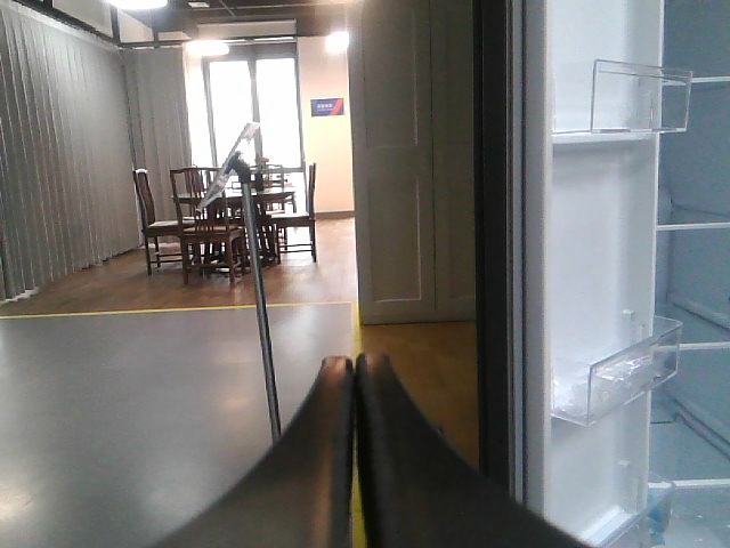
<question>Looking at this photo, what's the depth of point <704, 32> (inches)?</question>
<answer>about 52.9 in</answer>
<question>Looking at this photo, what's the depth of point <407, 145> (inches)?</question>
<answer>about 139.6 in</answer>
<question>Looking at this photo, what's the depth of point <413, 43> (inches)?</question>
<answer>about 135.4 in</answer>
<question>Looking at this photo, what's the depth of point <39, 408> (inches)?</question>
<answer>about 105.4 in</answer>
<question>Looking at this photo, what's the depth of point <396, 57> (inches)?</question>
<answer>about 136.2 in</answer>
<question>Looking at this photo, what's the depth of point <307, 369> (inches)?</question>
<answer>about 116.8 in</answer>
